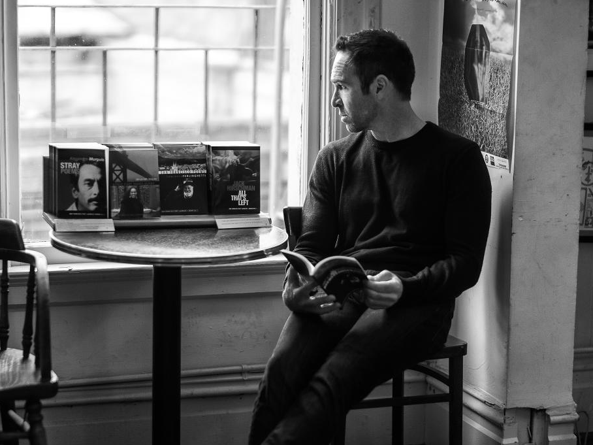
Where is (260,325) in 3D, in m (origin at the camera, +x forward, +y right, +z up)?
(3.69, -0.11, -0.32)

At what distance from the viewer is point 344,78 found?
127 inches

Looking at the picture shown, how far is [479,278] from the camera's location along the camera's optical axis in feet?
11.0

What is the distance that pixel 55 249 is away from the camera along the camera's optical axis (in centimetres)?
351

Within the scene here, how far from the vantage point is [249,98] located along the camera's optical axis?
148 inches

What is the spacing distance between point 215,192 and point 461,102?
816 millimetres

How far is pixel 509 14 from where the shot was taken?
10.9ft

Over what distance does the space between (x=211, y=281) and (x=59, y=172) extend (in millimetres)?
629

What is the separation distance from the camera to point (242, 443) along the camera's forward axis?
3.71 meters

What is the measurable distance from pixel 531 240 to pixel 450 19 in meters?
0.75

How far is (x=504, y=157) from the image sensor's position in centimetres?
339

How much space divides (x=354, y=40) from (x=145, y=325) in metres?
1.08

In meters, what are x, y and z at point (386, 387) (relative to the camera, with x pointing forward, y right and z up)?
(3.86, 0.29, -0.54)

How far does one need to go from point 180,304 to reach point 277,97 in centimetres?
91

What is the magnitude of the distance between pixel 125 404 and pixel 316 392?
0.88 metres

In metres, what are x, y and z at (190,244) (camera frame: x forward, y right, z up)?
(3.05, -0.28, -0.06)

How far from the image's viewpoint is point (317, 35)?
3.69 meters

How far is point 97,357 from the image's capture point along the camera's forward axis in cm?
354
